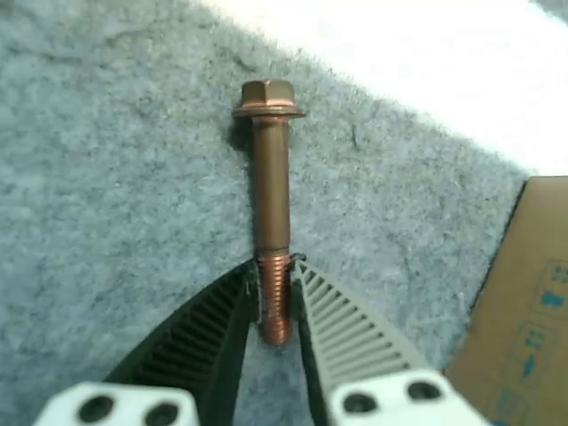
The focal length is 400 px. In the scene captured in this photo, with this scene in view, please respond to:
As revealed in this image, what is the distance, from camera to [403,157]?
0.138 meters

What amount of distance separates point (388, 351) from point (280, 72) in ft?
0.274

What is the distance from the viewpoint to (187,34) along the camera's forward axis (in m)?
0.111

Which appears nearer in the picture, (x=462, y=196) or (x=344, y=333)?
(x=344, y=333)

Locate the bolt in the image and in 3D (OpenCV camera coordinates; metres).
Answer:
[271, 194], at (-0.004, -0.005, 0.111)

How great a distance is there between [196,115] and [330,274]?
6.4 centimetres

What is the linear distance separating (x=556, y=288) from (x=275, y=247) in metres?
0.091

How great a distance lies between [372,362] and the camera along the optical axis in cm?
8.3

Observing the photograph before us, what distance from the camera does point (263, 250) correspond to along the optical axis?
0.378 feet

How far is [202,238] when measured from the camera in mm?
114

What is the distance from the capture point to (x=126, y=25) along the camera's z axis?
10.5cm

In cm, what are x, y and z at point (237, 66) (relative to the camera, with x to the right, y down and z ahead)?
(-1.4, -4.2, 11.7)

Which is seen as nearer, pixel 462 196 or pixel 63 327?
pixel 63 327

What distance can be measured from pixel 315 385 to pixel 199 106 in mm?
78

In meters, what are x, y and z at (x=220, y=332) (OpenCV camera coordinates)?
(-0.015, 0.029, 0.097)

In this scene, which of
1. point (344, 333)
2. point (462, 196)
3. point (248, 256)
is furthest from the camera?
point (462, 196)

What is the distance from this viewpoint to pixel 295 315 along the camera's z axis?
0.112 m

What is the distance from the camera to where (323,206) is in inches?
5.03
